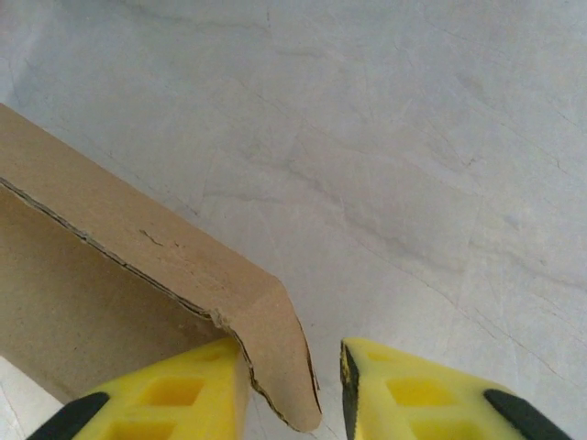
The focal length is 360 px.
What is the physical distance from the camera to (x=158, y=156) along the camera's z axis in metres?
0.303

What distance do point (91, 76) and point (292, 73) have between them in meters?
0.190

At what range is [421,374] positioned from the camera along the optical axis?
0.071 m

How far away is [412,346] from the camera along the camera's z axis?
0.790 ft

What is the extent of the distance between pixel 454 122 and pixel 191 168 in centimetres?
21.6

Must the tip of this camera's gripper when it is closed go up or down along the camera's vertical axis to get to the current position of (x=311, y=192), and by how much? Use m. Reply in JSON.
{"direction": "up", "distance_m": 0.058}

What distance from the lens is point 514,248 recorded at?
0.830ft

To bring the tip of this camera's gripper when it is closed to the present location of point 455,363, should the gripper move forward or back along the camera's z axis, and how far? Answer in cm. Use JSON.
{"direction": "forward", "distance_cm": 14.2}

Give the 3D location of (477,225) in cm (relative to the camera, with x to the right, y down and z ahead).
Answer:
(13.7, 0.3, 26.0)

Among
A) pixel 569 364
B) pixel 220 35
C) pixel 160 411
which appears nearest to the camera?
pixel 160 411

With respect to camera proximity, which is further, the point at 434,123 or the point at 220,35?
the point at 220,35

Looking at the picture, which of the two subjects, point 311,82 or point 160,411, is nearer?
point 160,411

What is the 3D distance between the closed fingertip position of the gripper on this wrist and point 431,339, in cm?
18.1

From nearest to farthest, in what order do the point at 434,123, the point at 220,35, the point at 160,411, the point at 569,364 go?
the point at 160,411 < the point at 569,364 < the point at 434,123 < the point at 220,35

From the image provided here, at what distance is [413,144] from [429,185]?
0.037 meters

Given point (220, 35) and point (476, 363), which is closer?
point (476, 363)

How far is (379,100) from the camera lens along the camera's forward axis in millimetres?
299

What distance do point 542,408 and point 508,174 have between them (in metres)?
0.159

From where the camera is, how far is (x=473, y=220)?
0.262 metres

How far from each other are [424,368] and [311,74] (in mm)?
287

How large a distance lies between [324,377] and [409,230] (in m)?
0.120

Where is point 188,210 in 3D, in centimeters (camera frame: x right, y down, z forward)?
(-8.0, -0.9, 28.6)

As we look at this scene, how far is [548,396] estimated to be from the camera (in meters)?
0.225

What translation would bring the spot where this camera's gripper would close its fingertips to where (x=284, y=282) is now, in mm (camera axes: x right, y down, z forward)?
(-5, 9, 169)

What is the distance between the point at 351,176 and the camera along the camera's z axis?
0.921ft

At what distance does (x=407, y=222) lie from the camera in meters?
0.266

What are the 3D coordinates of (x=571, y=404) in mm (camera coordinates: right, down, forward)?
(175, 114, 222)
